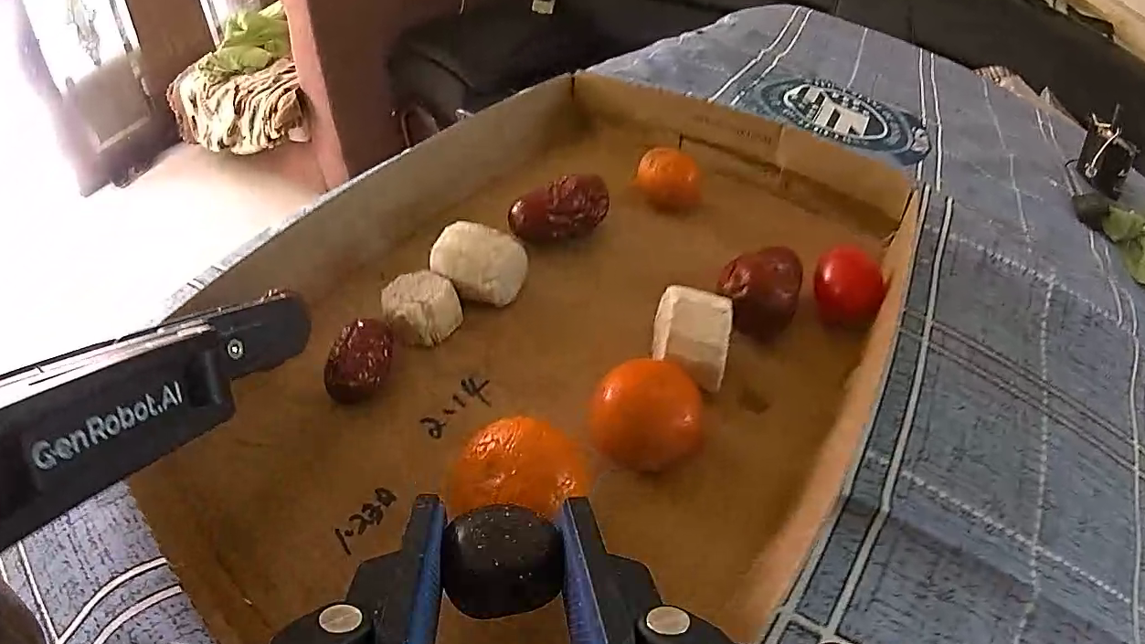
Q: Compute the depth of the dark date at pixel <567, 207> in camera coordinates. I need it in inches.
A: It's roughly 8.9 in from the lens.
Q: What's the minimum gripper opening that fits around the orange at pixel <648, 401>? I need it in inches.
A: I'd say 1.3 in.
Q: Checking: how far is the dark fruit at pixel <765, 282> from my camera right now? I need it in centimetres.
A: That's 18.0 cm.
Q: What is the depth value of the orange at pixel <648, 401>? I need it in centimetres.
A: The depth is 15.3 cm.
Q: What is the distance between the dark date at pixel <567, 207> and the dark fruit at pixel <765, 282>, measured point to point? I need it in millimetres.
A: I get 88 mm.
